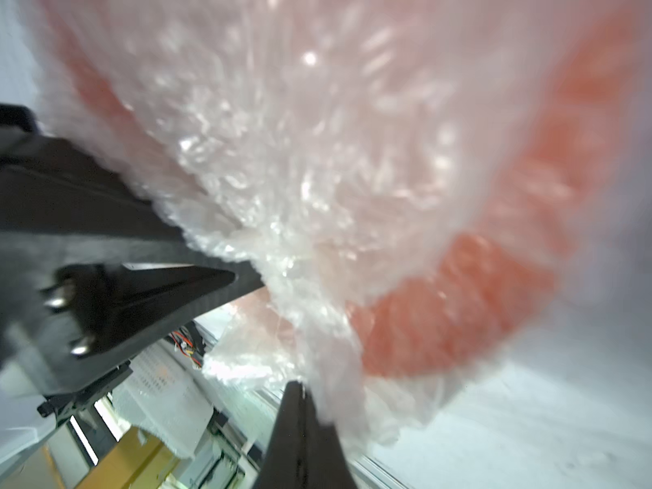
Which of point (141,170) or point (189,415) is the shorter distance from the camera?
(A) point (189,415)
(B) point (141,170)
(B) point (141,170)
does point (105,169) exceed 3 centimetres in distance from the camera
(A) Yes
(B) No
(A) Yes
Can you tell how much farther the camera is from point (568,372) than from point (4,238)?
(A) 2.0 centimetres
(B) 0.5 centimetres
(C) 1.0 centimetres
(A) 2.0 centimetres
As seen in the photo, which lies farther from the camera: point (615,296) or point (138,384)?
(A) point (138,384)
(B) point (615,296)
(A) point (138,384)
